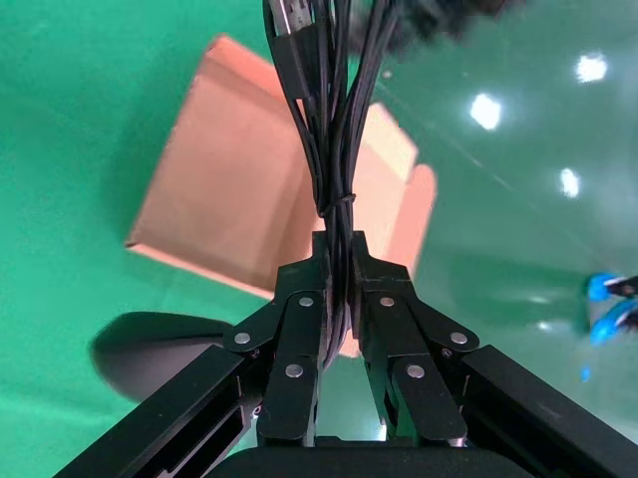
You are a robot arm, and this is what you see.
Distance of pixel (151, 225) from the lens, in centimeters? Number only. 43.9
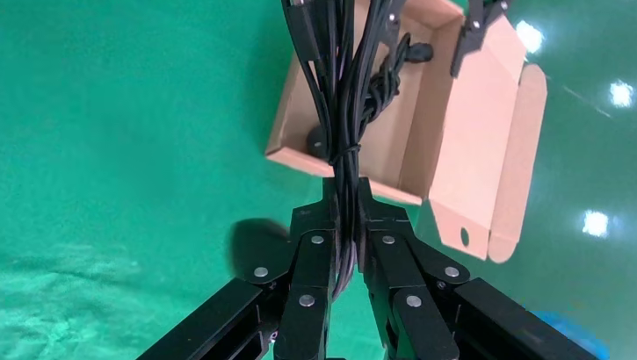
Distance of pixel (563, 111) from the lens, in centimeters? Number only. 62.0
